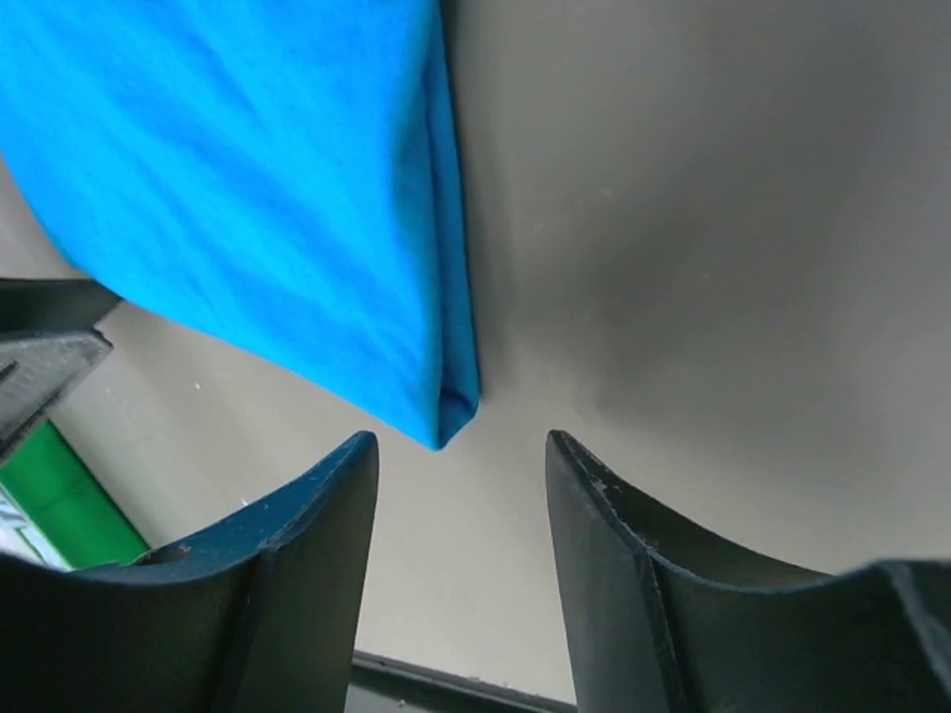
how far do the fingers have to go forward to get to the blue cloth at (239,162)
6.9 cm.
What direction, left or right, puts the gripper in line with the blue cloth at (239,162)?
Left.
